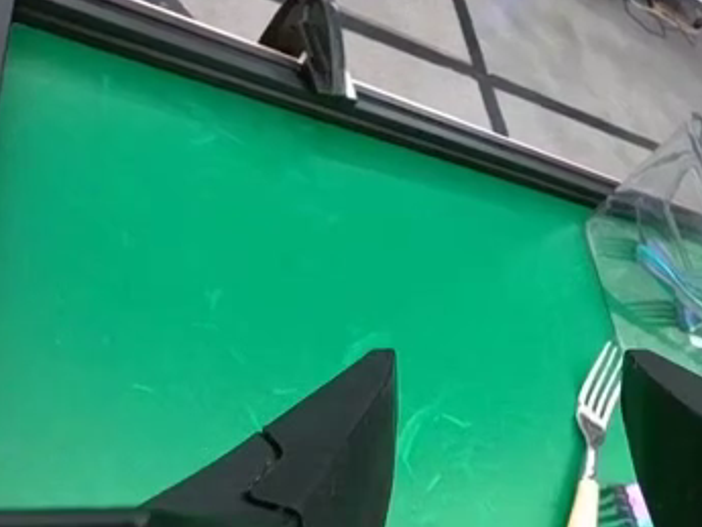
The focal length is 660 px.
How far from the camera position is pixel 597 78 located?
268.6 cm

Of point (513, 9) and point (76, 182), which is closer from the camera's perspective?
point (76, 182)

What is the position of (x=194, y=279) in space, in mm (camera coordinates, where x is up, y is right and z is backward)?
(-7, -61, -278)

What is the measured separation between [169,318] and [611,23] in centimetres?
338.6

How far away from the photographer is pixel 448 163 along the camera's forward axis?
0.408 m

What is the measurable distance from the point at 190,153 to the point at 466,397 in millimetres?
172

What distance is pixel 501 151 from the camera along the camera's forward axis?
425mm

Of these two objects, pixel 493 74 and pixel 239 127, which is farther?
pixel 493 74

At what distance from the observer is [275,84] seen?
0.348m

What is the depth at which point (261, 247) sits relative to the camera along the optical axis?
30.4 centimetres

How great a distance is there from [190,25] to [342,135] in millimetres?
93

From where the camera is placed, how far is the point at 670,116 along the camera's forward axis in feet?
9.524

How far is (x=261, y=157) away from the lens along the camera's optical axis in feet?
1.083

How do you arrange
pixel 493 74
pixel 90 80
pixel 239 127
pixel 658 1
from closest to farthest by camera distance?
pixel 90 80, pixel 239 127, pixel 493 74, pixel 658 1

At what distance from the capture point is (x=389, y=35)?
78.68 inches

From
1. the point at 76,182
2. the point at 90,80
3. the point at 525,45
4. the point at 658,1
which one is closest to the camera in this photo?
the point at 76,182

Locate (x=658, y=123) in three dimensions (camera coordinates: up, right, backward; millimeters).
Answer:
(636, 1385, -2799)

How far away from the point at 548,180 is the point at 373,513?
15.51 inches

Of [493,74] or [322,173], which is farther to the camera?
[493,74]

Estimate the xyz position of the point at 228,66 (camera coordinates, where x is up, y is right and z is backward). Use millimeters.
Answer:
(97, -58, -336)

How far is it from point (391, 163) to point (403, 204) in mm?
28

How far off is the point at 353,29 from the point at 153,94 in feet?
5.580

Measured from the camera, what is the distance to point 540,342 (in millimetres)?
368
